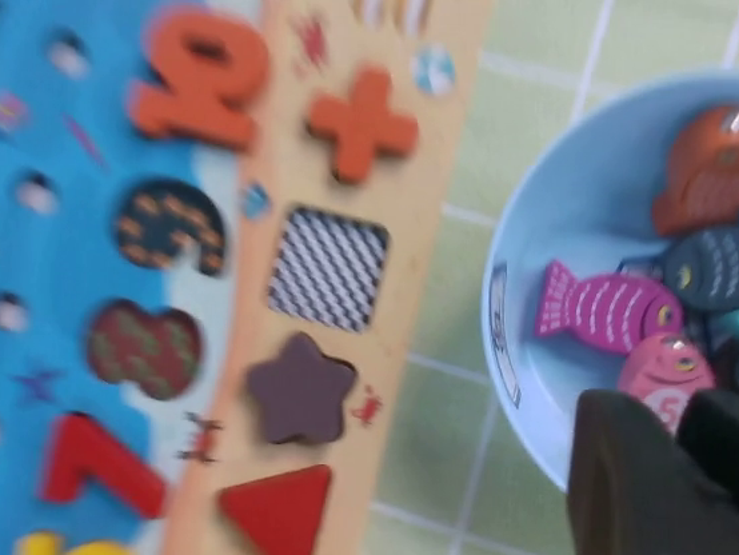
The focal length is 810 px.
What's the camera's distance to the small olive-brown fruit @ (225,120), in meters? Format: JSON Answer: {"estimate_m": null}
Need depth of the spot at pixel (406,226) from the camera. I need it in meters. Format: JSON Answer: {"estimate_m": 0.273}
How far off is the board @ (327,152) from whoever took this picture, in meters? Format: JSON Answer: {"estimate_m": 0.277}
